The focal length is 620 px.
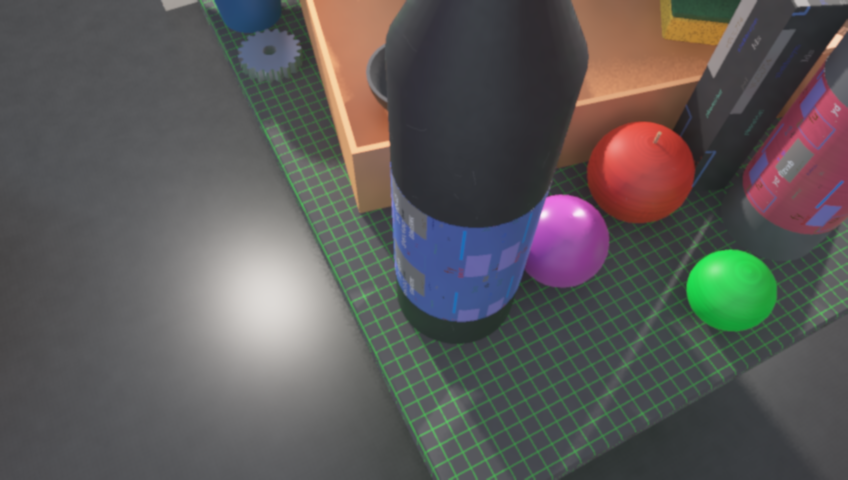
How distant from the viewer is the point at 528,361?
0.440 meters

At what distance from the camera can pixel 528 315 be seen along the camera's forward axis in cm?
45.8

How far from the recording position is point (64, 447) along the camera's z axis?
1192mm

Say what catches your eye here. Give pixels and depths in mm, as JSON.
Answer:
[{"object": "ball", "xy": [731, 290], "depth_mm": 414}]

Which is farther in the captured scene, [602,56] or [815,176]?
[602,56]

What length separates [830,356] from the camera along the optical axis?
4.307 feet

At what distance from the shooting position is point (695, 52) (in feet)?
1.972

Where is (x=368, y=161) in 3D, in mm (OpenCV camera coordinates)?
(-40, -57, 450)

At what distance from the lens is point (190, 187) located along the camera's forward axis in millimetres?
1512

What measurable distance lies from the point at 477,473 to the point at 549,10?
28.9 centimetres

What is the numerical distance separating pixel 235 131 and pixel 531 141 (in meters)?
1.464

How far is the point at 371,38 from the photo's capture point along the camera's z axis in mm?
604

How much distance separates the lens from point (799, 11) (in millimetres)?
363

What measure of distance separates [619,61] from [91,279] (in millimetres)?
1237

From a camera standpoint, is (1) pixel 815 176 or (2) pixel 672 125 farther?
(2) pixel 672 125

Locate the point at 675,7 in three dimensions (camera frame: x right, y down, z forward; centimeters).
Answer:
(23.6, -21.8, 58.5)

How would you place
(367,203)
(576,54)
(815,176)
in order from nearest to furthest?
1. (576,54)
2. (815,176)
3. (367,203)

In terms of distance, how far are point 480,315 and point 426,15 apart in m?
0.219
